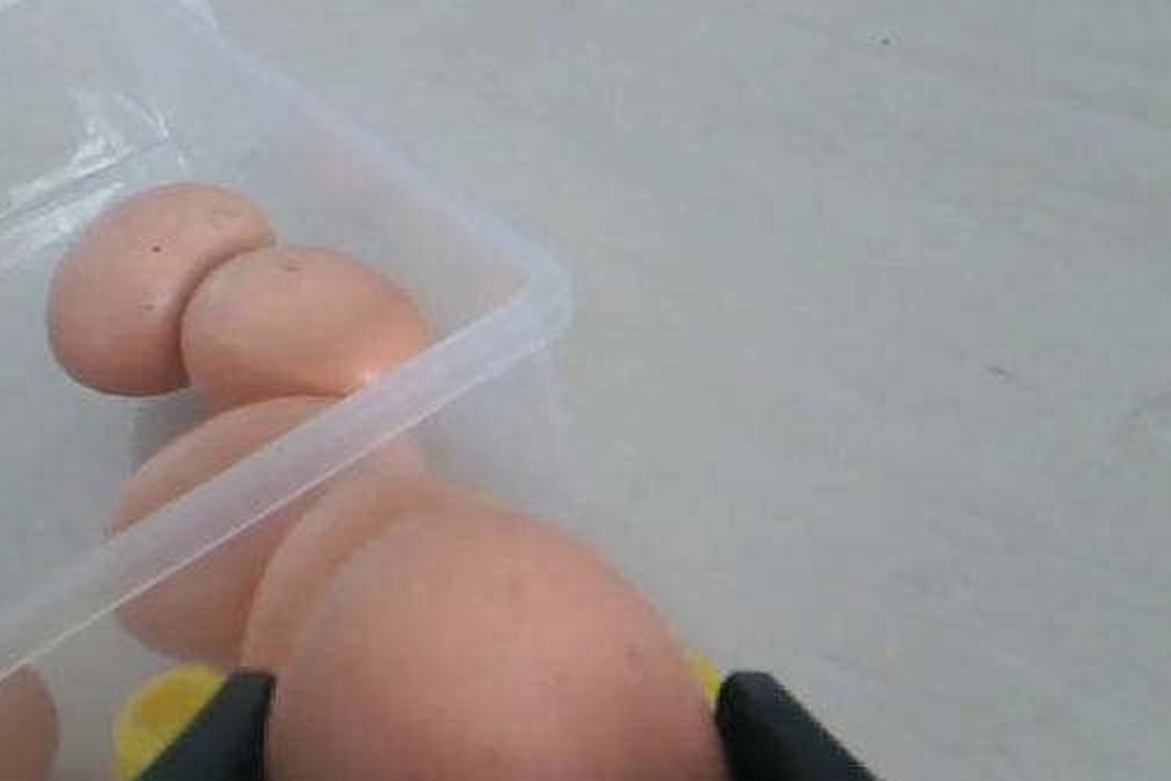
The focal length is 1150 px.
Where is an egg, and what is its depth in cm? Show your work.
Location: (125, 286)
Opposite edges: (84, 385), (209, 184)
Apparent size = sqrt((209 - 84)^2 + (385 - 184)^2) = 237 px
Real size: about 5.5 cm
Depth = focal length * real size / apparent size = 1150 * 5.5 / 237 = 26.7 cm
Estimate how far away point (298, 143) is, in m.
0.260
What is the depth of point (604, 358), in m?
0.266
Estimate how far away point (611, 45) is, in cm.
38.0
